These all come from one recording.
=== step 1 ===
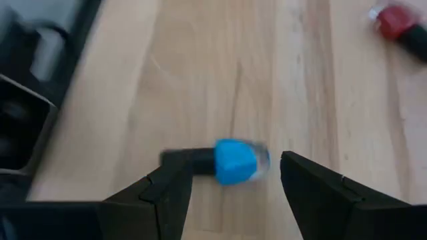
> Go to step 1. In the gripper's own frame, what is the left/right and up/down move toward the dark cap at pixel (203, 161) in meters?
0.016 m left, then 0.006 m down
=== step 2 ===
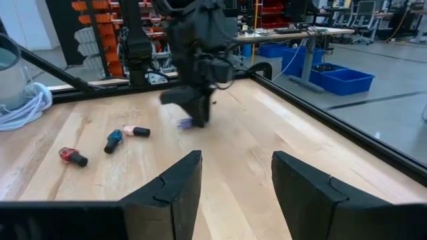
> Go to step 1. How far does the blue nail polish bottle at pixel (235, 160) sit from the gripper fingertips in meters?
0.006 m
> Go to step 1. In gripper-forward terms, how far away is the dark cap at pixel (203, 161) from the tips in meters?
0.006 m
